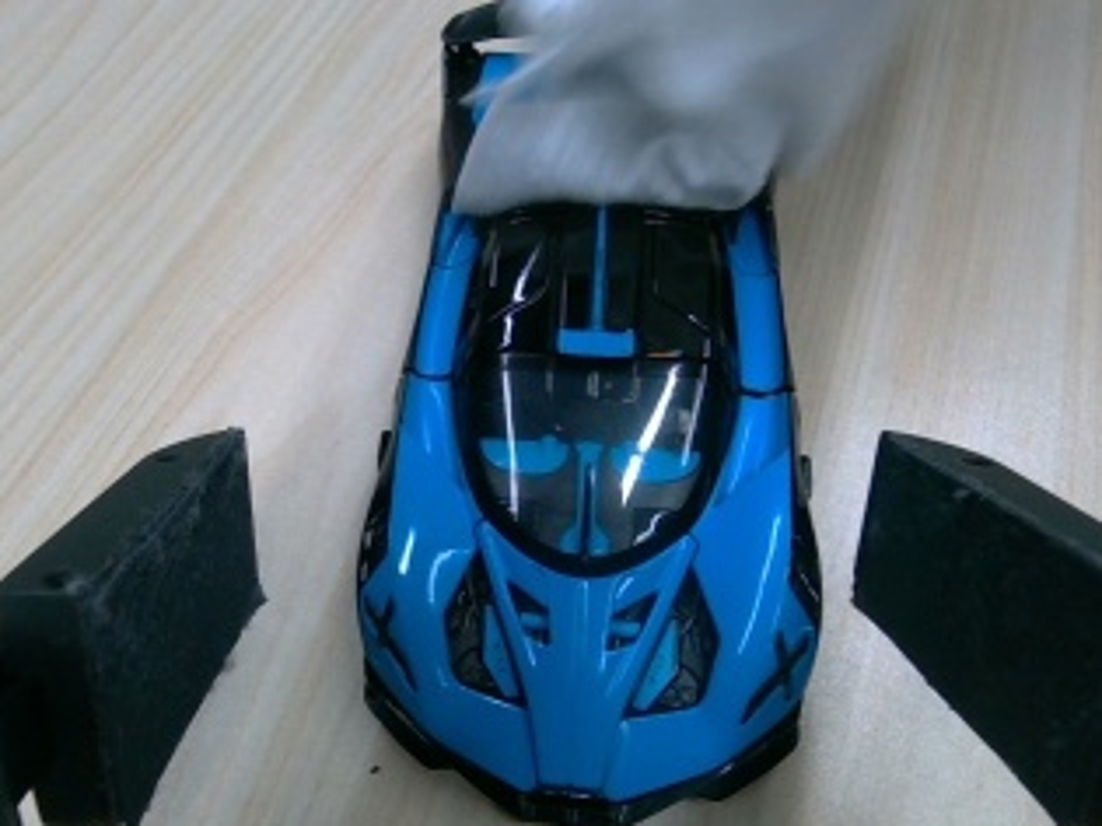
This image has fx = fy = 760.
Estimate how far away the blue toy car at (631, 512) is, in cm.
10.8
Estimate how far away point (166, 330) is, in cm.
16.6
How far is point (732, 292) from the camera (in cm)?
12.5
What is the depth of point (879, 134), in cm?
17.6
